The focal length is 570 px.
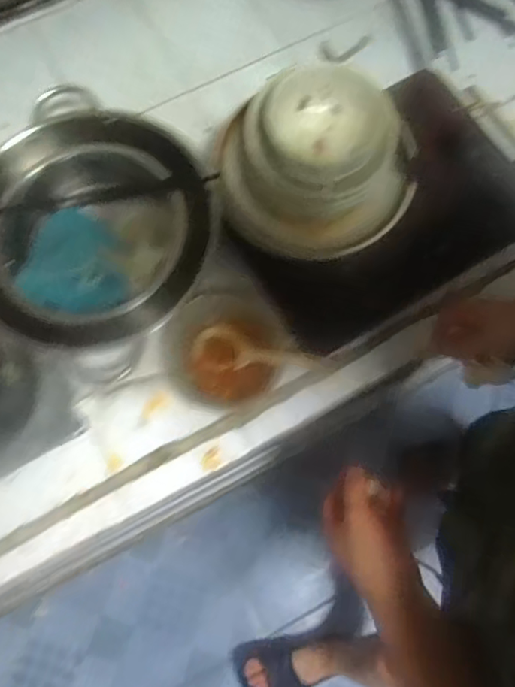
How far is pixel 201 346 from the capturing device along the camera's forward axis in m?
0.636

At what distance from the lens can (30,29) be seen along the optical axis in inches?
29.34

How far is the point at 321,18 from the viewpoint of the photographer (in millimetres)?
785

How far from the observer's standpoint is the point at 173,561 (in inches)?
50.82

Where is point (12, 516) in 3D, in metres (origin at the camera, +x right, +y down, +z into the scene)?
(-0.263, 0.185, 0.628)

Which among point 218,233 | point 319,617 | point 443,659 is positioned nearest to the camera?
point 443,659

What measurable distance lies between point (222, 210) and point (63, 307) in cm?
20.4

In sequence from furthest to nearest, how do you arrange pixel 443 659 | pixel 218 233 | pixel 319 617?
pixel 319 617 > pixel 218 233 > pixel 443 659

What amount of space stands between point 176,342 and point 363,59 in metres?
0.476

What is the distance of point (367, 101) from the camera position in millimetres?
580

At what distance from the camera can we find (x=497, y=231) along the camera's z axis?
65.9cm

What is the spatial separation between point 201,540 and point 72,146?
93.0 centimetres

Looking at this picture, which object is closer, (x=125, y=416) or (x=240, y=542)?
(x=125, y=416)

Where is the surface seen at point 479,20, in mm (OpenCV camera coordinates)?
(307, -447, 763)

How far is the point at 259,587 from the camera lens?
1.274 metres

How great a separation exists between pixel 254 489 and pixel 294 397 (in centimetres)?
70.3

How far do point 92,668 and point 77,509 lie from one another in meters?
0.816

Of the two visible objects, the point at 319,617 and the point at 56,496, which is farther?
the point at 319,617

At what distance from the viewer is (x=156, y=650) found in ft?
4.090

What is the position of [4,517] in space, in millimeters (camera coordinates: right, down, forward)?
(-272, 186, 628)

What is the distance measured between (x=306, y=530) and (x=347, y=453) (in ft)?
0.648

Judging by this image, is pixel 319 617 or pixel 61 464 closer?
pixel 61 464

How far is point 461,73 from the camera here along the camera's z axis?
29.35 inches
